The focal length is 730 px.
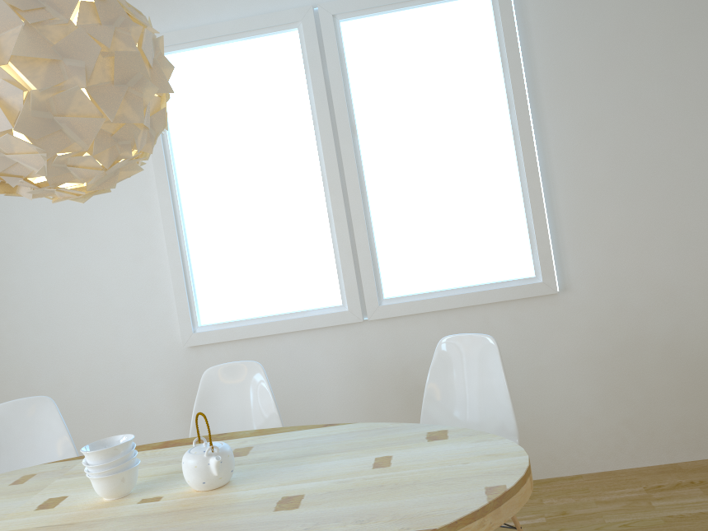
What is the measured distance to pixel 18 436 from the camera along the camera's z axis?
302cm

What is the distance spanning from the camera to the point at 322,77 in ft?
11.6

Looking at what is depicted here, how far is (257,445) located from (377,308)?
1.29m

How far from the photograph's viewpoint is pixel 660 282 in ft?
11.4

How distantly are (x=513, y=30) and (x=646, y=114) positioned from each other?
2.47 feet

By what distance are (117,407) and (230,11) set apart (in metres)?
2.11

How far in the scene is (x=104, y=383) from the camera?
12.6 feet

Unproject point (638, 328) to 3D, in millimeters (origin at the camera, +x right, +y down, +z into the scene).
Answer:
(1369, 305, 3509)

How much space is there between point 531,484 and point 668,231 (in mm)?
2018

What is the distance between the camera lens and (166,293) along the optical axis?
377 centimetres

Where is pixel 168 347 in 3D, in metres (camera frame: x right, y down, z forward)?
(-0.95, 0.42, 3.80)

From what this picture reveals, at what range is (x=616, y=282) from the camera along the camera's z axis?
350cm

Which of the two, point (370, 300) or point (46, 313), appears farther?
point (46, 313)

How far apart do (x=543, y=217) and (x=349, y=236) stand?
37.1 inches

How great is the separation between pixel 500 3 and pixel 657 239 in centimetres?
135

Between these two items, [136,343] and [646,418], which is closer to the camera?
[646,418]

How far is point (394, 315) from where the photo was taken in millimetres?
3595

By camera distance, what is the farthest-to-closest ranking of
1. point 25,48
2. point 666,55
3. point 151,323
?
point 151,323
point 666,55
point 25,48

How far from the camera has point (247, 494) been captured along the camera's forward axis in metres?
2.02

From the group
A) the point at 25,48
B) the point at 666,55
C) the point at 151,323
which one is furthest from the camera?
the point at 151,323

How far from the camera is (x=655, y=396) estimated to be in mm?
3528

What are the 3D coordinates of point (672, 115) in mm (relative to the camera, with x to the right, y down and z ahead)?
(1514, -713, 3400)
